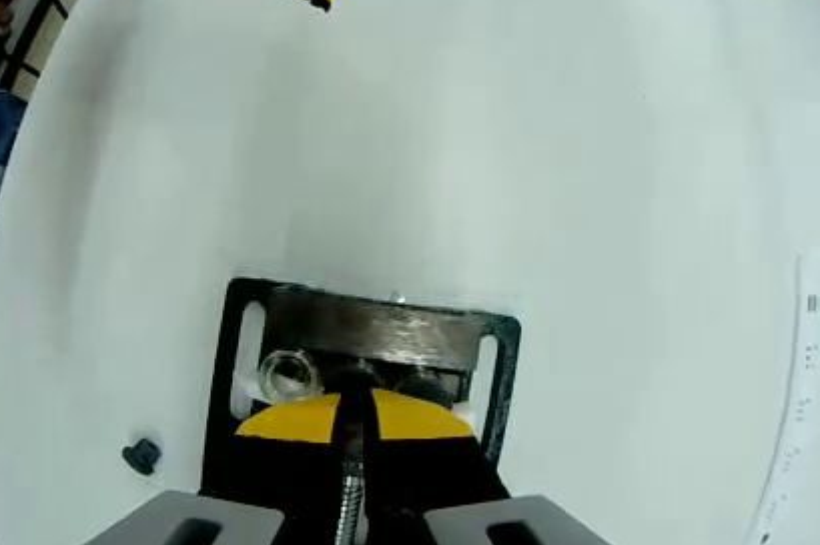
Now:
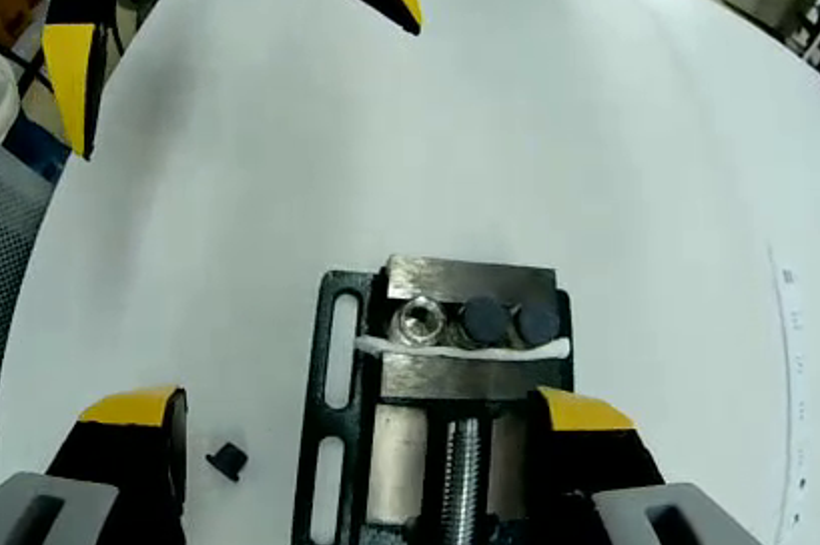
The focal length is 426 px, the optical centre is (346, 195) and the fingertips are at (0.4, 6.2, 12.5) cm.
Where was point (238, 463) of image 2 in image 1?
[152, 458]
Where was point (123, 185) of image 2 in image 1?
[65, 169]
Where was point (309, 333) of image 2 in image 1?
[215, 341]
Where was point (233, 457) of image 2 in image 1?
[148, 452]
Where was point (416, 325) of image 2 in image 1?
[281, 380]
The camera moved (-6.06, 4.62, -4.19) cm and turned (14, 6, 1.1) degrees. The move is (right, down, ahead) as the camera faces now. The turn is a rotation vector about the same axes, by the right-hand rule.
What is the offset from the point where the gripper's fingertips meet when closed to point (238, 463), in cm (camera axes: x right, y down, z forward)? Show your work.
Match in image 1: (152, 458)
Lens distortion: too large to triangulate
Depth ≈ 16.0 cm
Right of the camera ≈ -4.9 cm
Down from the camera ≈ 12.1 cm
Offset = (right, down, depth) − fingertips = (-4.9, 12.1, 16.0) − (0.4, 6.2, 12.5) = (-5.3, 5.9, 3.5) cm
Would the fingertips close on that exact spot? no
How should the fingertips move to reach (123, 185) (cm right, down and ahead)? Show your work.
Match in image 1: (65, 169)
Lens distortion: too large to triangulate
Depth ≈ 23.8 cm
Right of the camera ≈ -13.9 cm
Down from the camera ≈ -0.6 cm
Offset = (right, down, depth) − fingertips = (-13.9, -0.6, 23.8) − (0.4, 6.2, 12.5) = (-14.3, -6.8, 11.3) cm
Would the fingertips close on that exact spot? no
